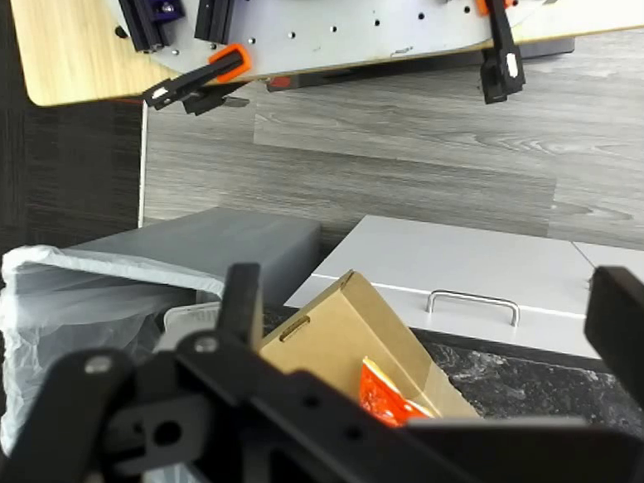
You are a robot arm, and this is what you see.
Which one is closer to the lens, pixel <482, 16> or the lined bin at <29, 261>, in this image?
a) pixel <482, 16>
b) the lined bin at <29, 261>
a
Which one is closer to the lens, pixel <380, 253> or pixel <371, 121>, in this image?
a) pixel <380, 253>
b) pixel <371, 121>
a
Which one is closer to the lens, pixel <462, 208> or pixel <133, 351>, in this image?
a) pixel <462, 208>
b) pixel <133, 351>
b
Which one is closer to the lens, pixel <118, 447> or pixel <339, 150>, in this image?
a) pixel <339, 150>
b) pixel <118, 447>
b
